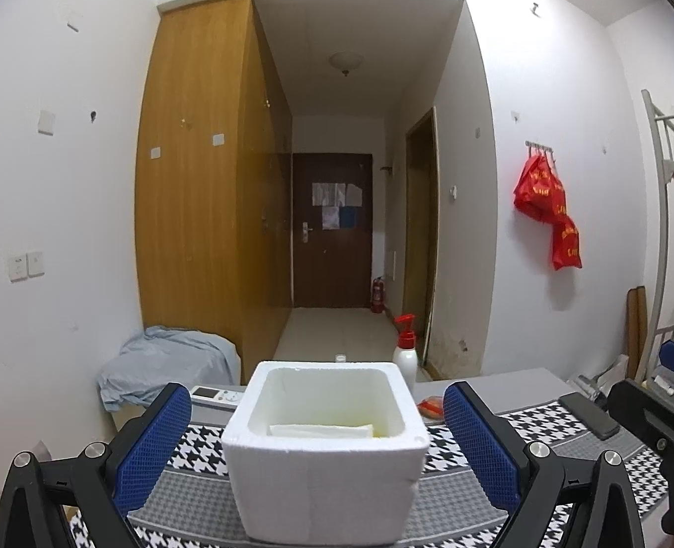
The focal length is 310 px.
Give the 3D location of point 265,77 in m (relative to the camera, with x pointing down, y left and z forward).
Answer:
(-1.434, 0.482, 1.839)

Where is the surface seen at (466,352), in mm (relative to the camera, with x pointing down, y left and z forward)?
(445, -766, 1647)

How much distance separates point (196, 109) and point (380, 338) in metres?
2.506

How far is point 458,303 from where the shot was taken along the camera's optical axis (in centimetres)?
179.4

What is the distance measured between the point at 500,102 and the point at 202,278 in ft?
5.855

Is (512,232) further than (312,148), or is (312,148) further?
(312,148)

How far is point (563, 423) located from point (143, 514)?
708 mm

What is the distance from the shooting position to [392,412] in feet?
0.977

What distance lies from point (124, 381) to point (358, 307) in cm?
329.2

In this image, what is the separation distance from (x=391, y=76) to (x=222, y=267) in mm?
2364

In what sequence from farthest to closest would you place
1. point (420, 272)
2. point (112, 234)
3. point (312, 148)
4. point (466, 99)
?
point (312, 148), point (420, 272), point (466, 99), point (112, 234)

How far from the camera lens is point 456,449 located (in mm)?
404

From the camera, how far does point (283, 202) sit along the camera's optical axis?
3.057m

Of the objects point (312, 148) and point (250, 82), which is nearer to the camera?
point (250, 82)

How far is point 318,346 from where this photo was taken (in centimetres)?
271.9

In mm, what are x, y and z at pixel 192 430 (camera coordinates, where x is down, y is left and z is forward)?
(267, 246, 433)

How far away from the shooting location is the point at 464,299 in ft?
5.610

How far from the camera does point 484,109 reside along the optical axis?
1318mm

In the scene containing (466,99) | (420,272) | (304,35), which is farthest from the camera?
(420,272)

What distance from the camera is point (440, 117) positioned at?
75.50 inches

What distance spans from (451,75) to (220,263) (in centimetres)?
185.6

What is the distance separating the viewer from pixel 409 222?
2818 mm

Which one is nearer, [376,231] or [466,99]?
[466,99]
